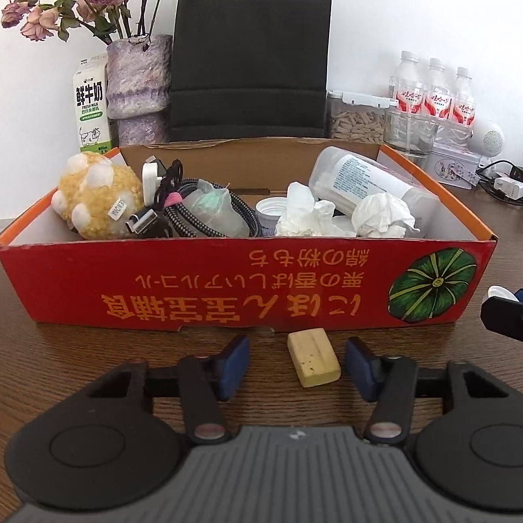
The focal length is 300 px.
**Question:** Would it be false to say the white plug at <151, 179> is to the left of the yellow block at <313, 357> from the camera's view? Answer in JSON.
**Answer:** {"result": "no"}

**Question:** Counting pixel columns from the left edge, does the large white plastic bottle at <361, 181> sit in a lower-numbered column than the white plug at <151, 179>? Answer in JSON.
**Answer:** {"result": "no"}

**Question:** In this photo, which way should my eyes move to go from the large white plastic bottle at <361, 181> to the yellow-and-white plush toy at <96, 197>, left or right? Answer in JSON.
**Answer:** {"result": "left"}

